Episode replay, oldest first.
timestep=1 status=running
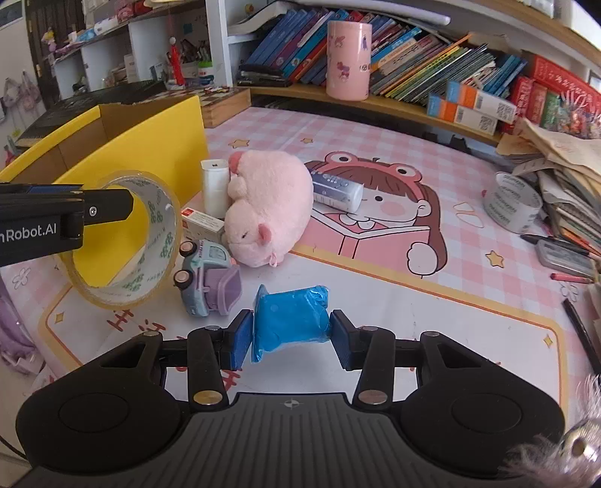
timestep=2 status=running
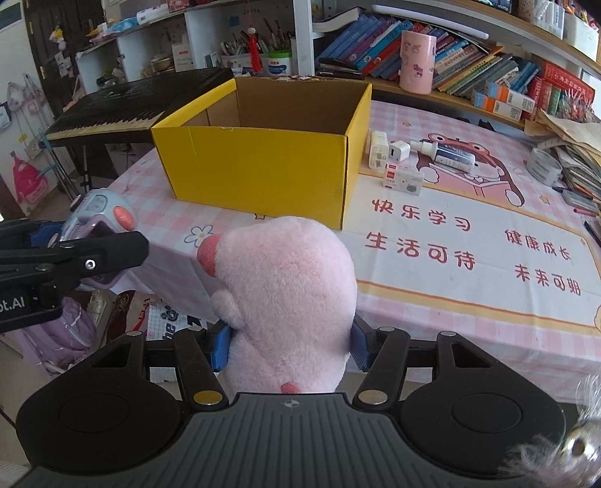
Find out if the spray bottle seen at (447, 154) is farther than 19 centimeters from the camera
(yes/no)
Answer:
Yes
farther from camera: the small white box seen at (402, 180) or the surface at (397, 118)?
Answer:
The surface at (397, 118)
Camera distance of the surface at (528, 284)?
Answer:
About 24.4 centimeters
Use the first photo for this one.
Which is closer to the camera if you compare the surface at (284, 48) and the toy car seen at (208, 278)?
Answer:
The toy car seen at (208, 278)
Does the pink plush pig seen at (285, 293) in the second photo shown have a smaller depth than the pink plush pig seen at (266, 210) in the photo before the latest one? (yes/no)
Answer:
Yes
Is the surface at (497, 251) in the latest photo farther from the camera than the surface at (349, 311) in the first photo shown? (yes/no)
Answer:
Yes
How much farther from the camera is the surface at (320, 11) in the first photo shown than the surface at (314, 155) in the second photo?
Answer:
17.8 centimeters
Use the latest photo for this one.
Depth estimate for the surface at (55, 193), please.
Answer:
About 181.6 centimeters
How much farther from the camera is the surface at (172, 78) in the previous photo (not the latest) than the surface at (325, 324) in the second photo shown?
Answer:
63.4 centimeters
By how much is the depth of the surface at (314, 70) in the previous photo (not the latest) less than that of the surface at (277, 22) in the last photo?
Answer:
18.4 centimeters
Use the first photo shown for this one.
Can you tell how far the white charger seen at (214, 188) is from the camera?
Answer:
About 24.8 centimeters
